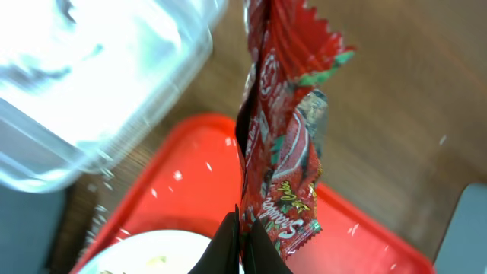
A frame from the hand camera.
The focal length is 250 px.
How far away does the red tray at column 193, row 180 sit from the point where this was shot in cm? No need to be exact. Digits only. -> 26
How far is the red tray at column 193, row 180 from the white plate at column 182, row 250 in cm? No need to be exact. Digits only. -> 7
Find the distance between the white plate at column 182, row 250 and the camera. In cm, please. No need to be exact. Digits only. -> 24
